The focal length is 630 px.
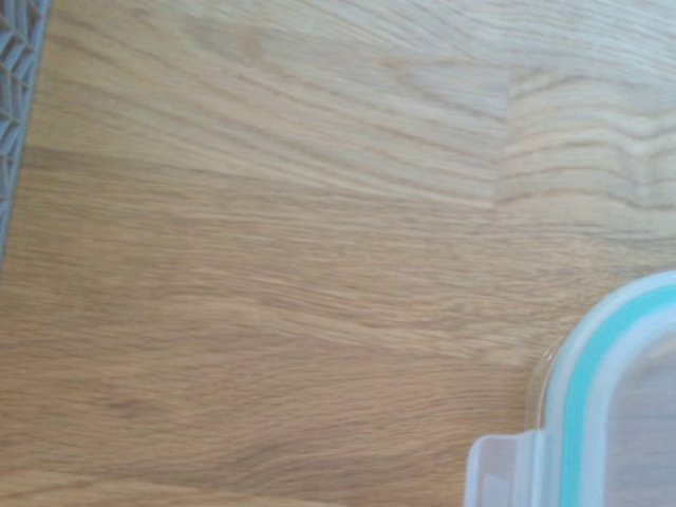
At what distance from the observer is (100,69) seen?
0.210 m

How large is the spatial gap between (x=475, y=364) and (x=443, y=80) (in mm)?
96

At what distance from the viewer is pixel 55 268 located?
0.666 feet

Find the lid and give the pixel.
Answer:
(614, 402)

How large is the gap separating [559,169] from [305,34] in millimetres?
97

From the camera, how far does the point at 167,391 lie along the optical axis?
0.202m

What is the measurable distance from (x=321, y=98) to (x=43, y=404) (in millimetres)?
132

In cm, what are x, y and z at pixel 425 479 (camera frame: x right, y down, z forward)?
(2.5, 7.1, 20.4)

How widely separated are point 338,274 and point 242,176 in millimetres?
45

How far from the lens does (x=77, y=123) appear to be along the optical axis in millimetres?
208

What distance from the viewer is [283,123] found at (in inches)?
8.34

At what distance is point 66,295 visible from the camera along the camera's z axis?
0.203 meters

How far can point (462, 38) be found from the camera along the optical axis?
0.218 meters

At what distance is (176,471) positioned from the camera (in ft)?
0.655

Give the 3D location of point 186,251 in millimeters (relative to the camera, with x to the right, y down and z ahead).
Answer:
(-52, -2, 206)
